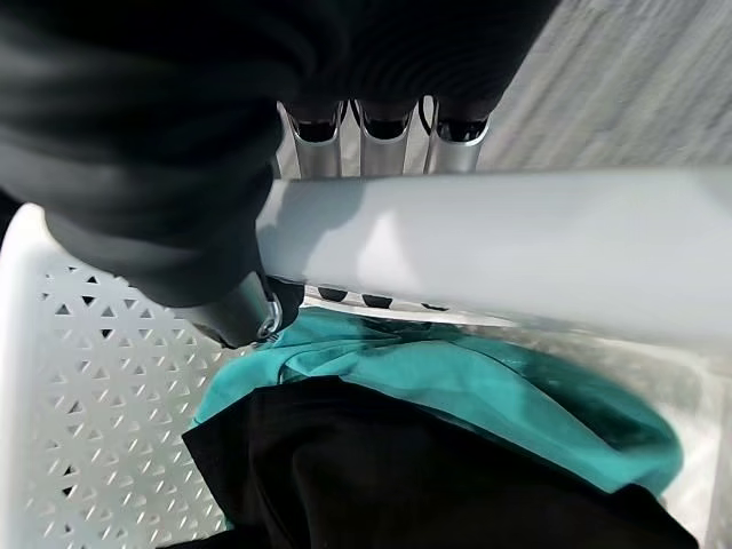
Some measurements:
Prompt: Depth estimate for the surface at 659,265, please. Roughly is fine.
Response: Estimated at 61 millimeters.

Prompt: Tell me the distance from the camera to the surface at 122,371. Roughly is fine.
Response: Looks like 164 millimeters.

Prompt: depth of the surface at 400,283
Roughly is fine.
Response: It's about 82 millimeters away.

